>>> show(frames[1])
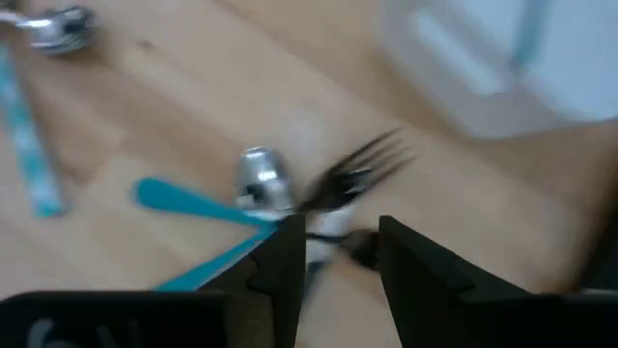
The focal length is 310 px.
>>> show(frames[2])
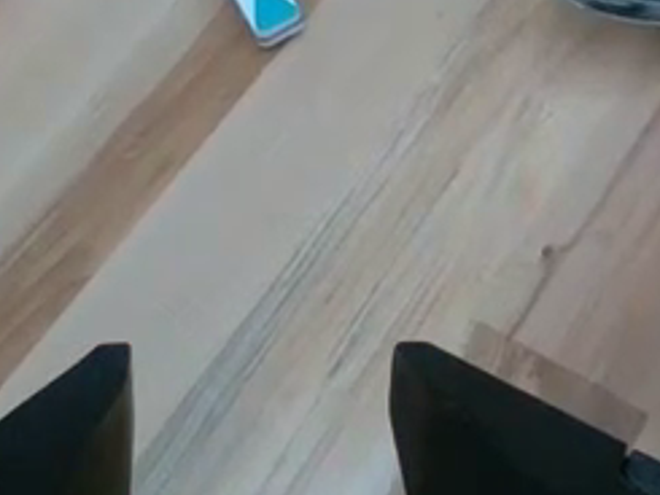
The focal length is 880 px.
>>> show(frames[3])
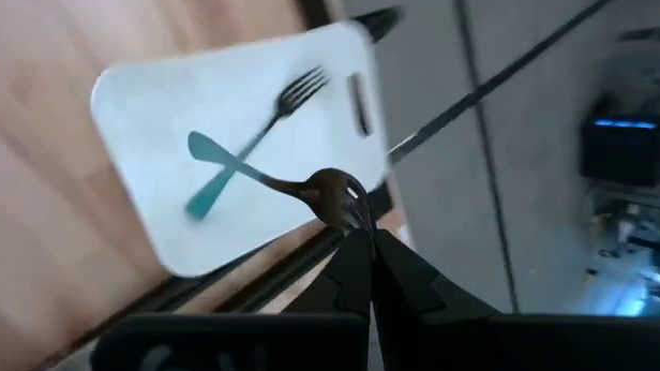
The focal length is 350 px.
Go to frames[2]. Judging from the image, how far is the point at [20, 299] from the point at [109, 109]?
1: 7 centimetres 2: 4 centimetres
1: 7 centimetres

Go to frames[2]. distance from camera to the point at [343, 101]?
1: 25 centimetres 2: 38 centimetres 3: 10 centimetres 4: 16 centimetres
1: 25 centimetres

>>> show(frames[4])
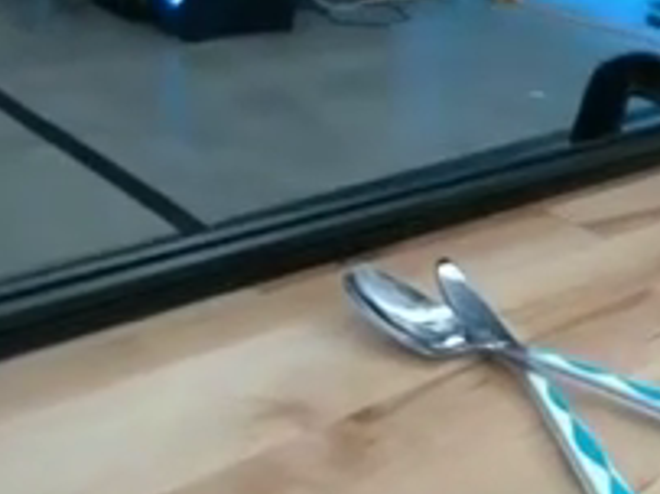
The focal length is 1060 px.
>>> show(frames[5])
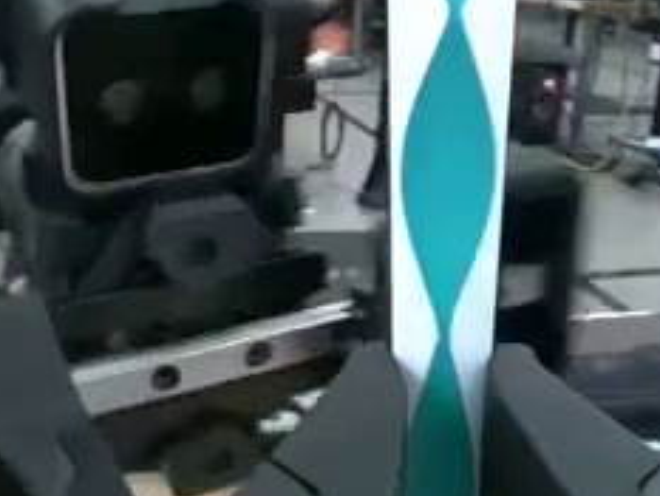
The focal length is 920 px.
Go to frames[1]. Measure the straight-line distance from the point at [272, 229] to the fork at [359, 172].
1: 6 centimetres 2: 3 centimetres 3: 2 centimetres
1: 6 centimetres

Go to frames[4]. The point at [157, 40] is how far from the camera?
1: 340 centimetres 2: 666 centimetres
1: 340 centimetres

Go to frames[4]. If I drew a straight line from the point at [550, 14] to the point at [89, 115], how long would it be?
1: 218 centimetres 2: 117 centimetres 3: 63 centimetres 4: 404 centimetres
1: 218 centimetres

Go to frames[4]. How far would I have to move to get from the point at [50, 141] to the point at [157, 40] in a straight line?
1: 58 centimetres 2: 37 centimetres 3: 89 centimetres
3: 89 centimetres

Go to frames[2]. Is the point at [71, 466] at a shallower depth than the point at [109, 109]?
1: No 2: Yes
2: Yes

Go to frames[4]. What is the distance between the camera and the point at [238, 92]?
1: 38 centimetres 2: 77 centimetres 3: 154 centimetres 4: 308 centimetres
4: 308 centimetres

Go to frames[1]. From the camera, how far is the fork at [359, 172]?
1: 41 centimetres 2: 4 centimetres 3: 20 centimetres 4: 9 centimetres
3: 20 centimetres

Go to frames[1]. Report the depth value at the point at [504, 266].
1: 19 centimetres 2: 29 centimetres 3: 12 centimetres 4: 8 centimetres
1: 19 centimetres

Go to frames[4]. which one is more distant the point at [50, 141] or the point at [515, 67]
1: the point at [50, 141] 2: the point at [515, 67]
2: the point at [515, 67]

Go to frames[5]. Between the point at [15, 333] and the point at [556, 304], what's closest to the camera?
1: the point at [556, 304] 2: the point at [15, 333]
2: the point at [15, 333]

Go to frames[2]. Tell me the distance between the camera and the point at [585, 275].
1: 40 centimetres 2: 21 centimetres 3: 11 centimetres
2: 21 centimetres

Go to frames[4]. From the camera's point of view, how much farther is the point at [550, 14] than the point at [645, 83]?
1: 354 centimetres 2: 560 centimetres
1: 354 centimetres

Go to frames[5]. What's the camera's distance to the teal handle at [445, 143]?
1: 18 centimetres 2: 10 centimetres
2: 10 centimetres

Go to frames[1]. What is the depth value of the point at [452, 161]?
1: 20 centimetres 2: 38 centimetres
1: 20 centimetres

